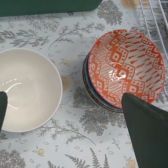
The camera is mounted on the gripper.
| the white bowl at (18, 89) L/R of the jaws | left |
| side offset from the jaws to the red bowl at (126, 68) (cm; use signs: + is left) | -10.0 |
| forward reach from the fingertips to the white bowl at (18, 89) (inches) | 4.1 |
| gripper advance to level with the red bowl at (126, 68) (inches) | 5.3 |
